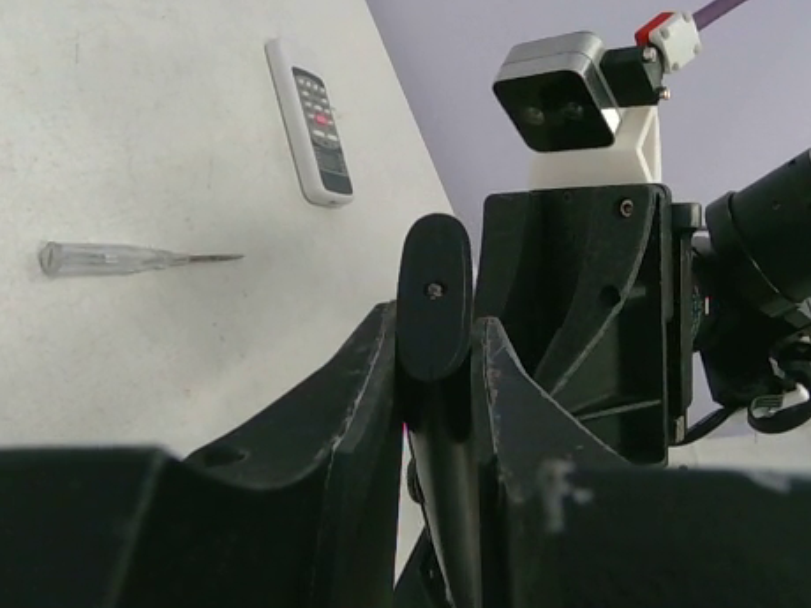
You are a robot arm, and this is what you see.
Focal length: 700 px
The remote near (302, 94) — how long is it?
0.136 metres
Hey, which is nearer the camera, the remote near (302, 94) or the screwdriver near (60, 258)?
the screwdriver
